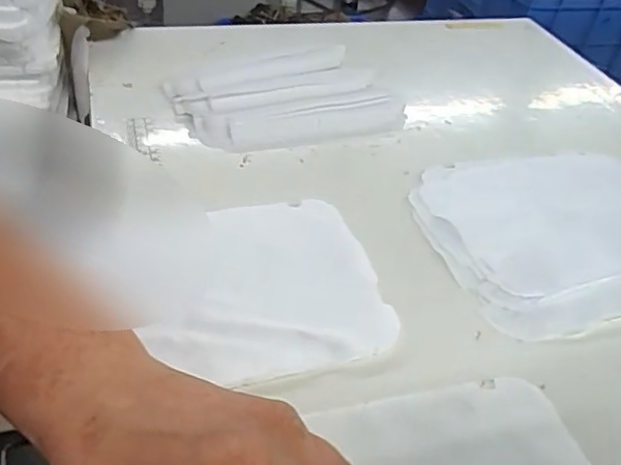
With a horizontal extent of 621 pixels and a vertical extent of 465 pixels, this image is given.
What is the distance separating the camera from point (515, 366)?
1.180ft

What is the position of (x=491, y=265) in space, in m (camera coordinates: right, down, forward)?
(0.117, 0.020, 0.408)

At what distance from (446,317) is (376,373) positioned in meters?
0.064

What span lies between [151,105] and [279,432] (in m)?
0.364

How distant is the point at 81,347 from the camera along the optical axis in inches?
9.36

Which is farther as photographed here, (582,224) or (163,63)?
(163,63)

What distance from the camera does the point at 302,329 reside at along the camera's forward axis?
1.147 ft

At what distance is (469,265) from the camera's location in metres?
0.408

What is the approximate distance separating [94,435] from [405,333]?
0.195 m

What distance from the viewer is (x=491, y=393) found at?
34.5 centimetres

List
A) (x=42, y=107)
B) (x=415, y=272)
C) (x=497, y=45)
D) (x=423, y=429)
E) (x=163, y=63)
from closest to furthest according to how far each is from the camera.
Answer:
(x=423, y=429) → (x=415, y=272) → (x=42, y=107) → (x=163, y=63) → (x=497, y=45)

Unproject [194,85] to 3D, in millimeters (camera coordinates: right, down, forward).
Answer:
(-99, -125, 507)

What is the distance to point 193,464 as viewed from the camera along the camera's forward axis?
20.3cm

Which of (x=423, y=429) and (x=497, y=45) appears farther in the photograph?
(x=497, y=45)

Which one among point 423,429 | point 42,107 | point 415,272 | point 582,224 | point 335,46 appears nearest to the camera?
point 423,429

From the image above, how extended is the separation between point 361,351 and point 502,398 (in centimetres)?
7.8

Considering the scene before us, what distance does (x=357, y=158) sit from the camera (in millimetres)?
485

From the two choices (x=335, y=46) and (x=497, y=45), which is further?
(x=497, y=45)

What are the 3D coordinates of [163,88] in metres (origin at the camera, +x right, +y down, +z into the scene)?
(-0.128, -0.125, 0.516)

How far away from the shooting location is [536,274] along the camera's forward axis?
15.75 inches

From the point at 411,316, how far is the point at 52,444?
216 millimetres

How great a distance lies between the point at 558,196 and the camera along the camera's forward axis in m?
0.462

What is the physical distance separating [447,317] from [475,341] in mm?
21
